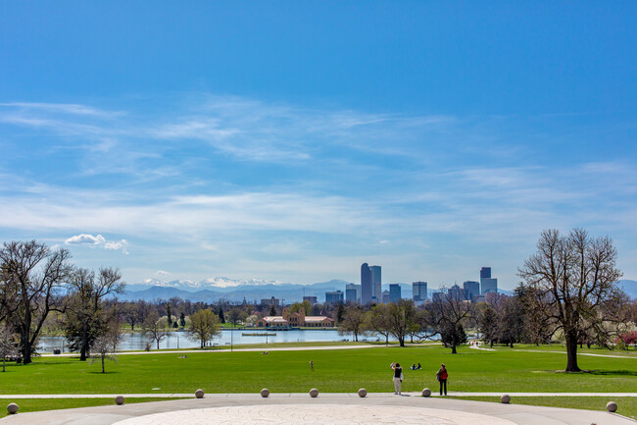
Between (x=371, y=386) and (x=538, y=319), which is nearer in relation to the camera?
(x=371, y=386)

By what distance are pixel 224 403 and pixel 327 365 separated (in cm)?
3638

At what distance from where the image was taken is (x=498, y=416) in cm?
2570

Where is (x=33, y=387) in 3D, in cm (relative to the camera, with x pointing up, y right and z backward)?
(-1268, -2069, -4131)

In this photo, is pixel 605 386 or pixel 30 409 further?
pixel 605 386

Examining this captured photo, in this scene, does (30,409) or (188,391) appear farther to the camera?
(188,391)

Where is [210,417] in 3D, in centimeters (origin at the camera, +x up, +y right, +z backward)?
(-909, -481, -2522)

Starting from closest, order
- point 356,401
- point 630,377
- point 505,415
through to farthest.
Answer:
point 505,415
point 356,401
point 630,377

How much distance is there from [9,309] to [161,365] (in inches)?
868

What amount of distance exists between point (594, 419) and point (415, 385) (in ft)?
56.9

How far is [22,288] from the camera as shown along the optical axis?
73375 millimetres

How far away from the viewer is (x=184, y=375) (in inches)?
2048

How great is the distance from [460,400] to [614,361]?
1680 inches

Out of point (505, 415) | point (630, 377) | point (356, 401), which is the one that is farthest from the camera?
point (630, 377)

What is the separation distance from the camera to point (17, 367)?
64.3 m

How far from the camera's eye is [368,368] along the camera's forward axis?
59.4 meters

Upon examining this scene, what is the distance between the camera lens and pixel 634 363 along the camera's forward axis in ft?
203

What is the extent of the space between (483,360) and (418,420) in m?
50.5

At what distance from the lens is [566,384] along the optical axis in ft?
135

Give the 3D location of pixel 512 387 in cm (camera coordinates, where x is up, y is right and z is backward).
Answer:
(-1213, 1346, -3953)

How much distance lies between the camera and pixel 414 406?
2880cm

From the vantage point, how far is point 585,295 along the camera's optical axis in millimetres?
53000

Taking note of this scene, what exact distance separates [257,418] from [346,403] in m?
6.69
